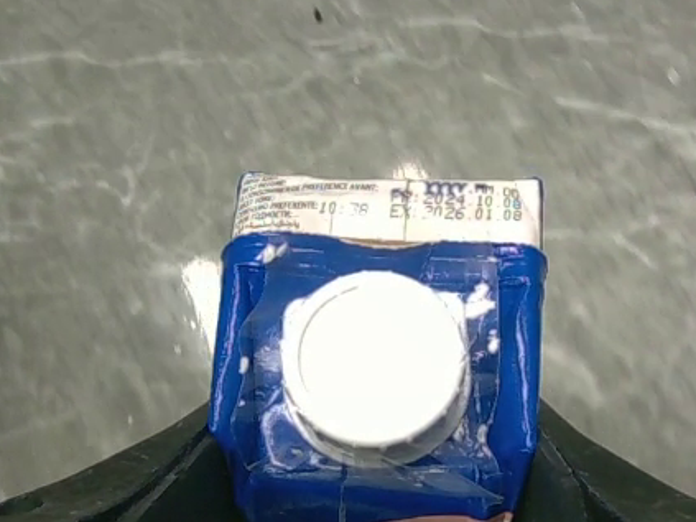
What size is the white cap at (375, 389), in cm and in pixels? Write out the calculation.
Physical size ≈ 3.1 cm
Opposite edges: (375, 272), (375, 463)
Size in the image = 463 - 272 = 191 px
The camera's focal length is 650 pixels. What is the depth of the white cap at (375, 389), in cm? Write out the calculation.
Distance = focal length × physical size / size in the image = 650 × 3.1 / 191 = 10.5 cm
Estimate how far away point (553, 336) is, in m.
0.335
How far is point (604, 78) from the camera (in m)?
0.364
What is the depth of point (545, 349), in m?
0.334
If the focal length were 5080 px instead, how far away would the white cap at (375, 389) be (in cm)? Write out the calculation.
Distance = focal length × physical size / size in the image = 5080 × 3.1 / 191 = 82.5 cm
